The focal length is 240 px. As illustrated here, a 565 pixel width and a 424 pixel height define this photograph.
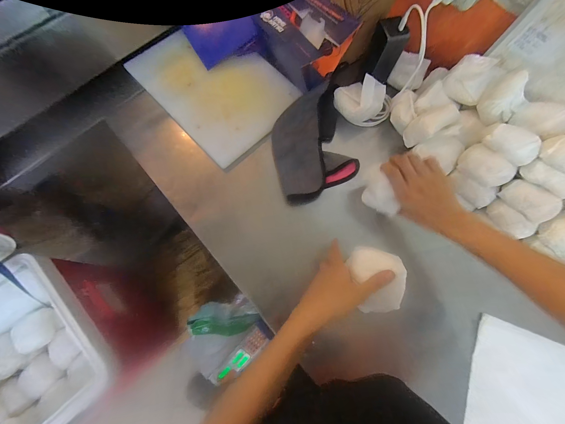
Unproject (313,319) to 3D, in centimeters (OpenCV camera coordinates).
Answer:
(3.8, 12.9, 29.2)

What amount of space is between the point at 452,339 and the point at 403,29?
0.57 m

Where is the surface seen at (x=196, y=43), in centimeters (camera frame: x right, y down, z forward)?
(-19.1, -37.5, 54.2)

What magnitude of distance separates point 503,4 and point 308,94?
36.3 centimetres

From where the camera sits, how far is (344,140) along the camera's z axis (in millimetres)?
576

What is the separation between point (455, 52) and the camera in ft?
1.77

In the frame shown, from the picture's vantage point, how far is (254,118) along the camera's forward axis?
0.54m

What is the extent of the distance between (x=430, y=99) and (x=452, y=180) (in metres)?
0.18

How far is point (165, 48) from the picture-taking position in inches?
21.51

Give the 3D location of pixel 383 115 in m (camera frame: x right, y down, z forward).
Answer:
(0.222, -0.213, 0.537)

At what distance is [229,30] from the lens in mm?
535

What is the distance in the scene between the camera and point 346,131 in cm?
57.2

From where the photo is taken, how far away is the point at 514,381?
404 millimetres

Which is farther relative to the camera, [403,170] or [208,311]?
[208,311]

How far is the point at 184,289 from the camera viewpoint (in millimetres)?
804

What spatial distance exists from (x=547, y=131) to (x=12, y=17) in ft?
3.46

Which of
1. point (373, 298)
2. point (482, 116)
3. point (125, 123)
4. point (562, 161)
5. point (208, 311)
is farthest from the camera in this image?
point (208, 311)

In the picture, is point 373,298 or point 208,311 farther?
point 208,311

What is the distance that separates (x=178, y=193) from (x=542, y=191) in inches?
24.55

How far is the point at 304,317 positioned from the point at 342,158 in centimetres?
34.3

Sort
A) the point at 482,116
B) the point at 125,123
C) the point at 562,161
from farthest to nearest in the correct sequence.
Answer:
the point at 125,123 > the point at 482,116 > the point at 562,161

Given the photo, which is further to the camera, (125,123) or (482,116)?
(125,123)

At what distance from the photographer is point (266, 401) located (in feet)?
0.83
